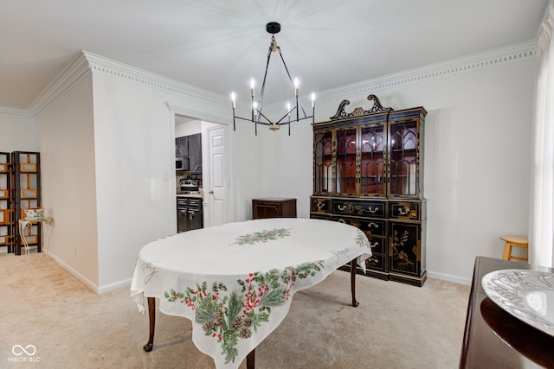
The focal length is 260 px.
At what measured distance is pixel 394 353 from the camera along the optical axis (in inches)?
69.4

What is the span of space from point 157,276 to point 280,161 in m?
3.25

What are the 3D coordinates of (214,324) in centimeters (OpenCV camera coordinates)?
(-28, 63, 116)

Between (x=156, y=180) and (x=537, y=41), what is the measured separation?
4161mm

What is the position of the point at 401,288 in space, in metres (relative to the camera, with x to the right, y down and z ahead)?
(1.35, 1.13, 2.80)

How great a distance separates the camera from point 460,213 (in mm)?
2902

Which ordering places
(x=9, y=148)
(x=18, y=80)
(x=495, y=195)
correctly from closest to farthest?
1. (x=495, y=195)
2. (x=18, y=80)
3. (x=9, y=148)

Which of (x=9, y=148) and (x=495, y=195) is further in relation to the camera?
(x=9, y=148)

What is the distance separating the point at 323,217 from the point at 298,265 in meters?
2.19

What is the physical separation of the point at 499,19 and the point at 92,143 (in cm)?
388

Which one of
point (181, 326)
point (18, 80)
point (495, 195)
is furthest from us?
point (18, 80)

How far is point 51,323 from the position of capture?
2162 millimetres

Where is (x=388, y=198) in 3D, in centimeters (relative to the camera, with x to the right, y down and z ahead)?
(130, 16, 302)

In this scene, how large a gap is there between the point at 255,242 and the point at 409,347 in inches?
51.7

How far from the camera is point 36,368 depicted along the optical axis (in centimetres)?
165

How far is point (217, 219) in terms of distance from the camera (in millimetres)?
4410

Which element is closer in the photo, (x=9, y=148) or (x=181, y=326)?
(x=181, y=326)

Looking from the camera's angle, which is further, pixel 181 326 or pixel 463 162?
pixel 463 162

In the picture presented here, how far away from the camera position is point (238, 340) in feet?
3.76

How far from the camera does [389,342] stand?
74.1 inches

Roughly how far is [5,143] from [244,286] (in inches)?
222

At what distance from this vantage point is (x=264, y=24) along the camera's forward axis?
6.98 ft

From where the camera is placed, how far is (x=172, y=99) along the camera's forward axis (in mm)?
3363
